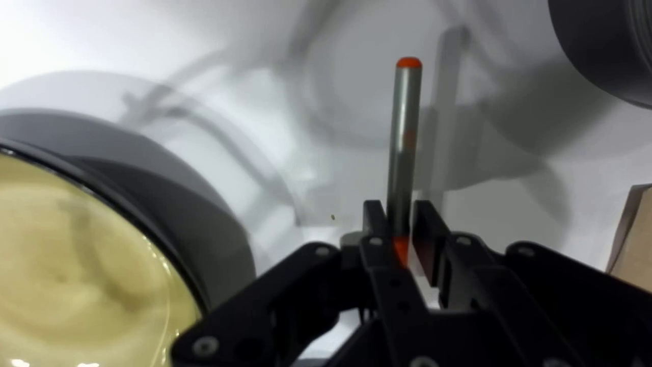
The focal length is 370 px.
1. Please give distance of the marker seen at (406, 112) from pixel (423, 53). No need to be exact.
5 centimeters
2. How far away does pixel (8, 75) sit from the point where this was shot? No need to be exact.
17 centimeters
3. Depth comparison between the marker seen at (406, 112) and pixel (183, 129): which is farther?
Pixel (183, 129)
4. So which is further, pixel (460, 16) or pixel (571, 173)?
Pixel (571, 173)
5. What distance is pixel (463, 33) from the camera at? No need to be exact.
18 centimeters
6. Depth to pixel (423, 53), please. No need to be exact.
19 centimeters
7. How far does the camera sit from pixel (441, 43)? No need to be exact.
18 centimeters
